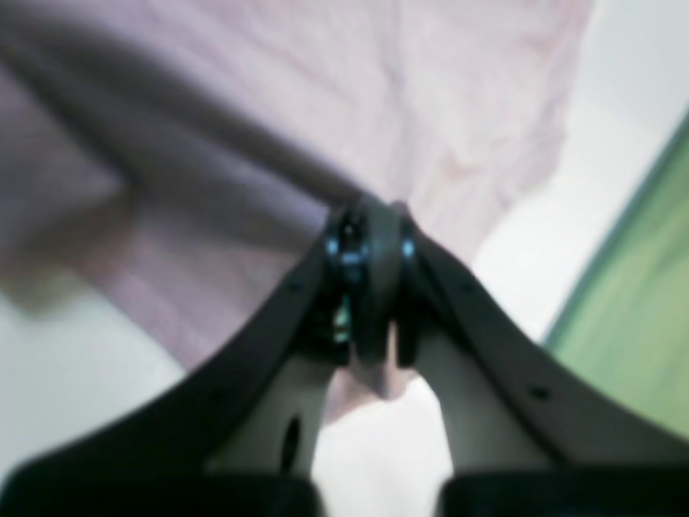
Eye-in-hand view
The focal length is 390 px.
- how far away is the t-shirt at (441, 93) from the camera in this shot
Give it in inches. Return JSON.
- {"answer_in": 8}
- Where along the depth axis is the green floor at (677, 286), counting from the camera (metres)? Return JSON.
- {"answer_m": 0.30}
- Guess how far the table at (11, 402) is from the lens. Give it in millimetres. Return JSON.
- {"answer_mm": 160}
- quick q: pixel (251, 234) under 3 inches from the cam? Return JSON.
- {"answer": false}
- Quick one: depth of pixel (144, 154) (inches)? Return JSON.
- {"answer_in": 6}
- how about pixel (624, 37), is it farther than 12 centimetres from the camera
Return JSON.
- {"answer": true}
